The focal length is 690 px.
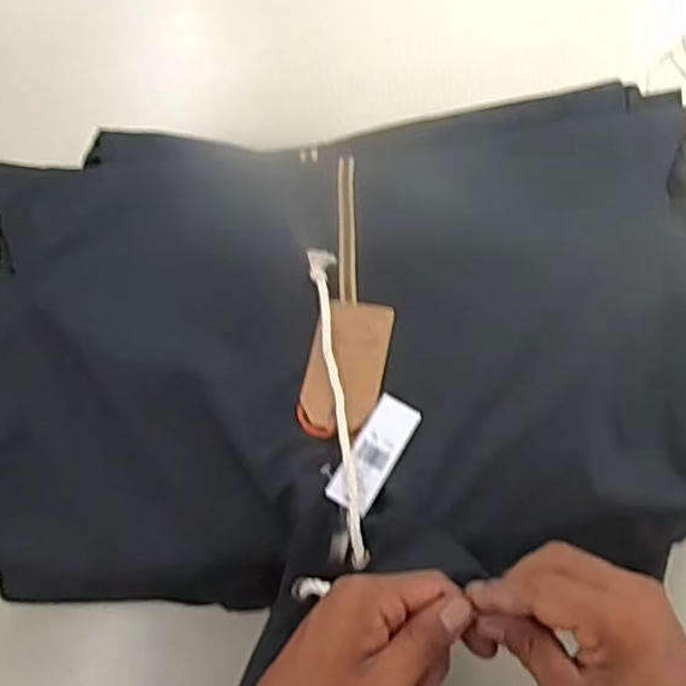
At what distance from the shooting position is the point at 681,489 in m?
0.466

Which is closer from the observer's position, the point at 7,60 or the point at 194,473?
the point at 194,473

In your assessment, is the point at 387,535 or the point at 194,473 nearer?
the point at 387,535

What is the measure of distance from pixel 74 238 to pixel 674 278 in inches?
19.23

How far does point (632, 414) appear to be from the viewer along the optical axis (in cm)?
47.6

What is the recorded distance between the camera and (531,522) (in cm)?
47.8

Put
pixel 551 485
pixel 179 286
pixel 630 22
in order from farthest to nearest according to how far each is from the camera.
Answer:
pixel 630 22
pixel 179 286
pixel 551 485

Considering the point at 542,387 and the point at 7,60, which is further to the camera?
the point at 7,60

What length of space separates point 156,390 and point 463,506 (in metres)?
0.249

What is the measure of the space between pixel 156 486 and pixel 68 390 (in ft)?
0.321

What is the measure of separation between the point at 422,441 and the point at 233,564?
0.554 ft

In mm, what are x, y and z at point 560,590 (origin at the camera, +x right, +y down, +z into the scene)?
(108, 118, 335)

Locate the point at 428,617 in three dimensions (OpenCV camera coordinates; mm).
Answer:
(47, 138, 367)

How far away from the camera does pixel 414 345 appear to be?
53.3cm

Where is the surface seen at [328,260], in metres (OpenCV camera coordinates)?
(-0.008, -0.070, 0.565)

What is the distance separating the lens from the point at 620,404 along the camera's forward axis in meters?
0.477

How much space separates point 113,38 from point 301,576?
1.082 meters

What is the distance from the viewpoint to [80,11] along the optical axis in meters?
1.181

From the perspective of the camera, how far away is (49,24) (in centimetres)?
113.1

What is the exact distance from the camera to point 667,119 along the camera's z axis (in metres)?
0.538

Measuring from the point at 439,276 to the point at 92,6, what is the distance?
0.987 meters

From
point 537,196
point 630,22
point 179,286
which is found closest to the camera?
point 537,196

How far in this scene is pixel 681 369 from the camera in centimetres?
47.0
